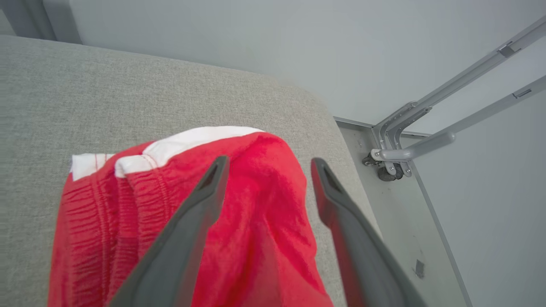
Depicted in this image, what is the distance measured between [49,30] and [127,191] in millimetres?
495

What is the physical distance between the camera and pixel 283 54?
53.1 cm

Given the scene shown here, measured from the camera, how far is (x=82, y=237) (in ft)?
0.325

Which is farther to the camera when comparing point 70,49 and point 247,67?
point 247,67

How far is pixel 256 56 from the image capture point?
1.704 ft

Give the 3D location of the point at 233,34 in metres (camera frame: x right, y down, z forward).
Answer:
(-0.087, -0.261, 0.459)

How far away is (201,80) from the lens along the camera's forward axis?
218 millimetres

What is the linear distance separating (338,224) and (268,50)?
1.702 feet

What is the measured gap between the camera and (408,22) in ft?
1.571

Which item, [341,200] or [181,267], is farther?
[341,200]

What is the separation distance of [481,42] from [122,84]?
84.1 centimetres

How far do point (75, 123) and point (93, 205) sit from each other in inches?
3.22

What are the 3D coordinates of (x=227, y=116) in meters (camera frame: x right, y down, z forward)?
(-0.044, -0.035, 0.206)

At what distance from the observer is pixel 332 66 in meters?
0.579

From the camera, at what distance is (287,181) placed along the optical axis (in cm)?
14.9

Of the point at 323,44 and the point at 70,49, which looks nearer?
the point at 70,49

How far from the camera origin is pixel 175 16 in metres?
0.404

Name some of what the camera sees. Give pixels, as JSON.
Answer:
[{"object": "caster", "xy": [388, 166]}]
